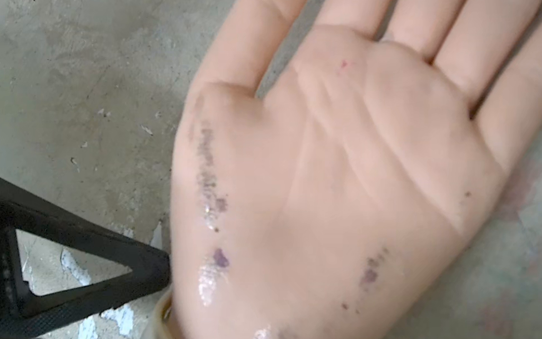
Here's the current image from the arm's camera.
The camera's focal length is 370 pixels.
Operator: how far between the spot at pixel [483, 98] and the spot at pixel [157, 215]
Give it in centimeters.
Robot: 13.5 centimeters
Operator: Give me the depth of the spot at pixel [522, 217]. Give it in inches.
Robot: 4.2 inches
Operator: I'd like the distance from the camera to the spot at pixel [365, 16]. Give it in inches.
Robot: 4.3 inches
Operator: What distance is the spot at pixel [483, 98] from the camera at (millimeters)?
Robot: 108 millimeters
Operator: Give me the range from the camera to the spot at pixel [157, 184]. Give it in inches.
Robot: 7.0 inches
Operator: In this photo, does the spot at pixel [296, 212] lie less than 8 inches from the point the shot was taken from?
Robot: yep
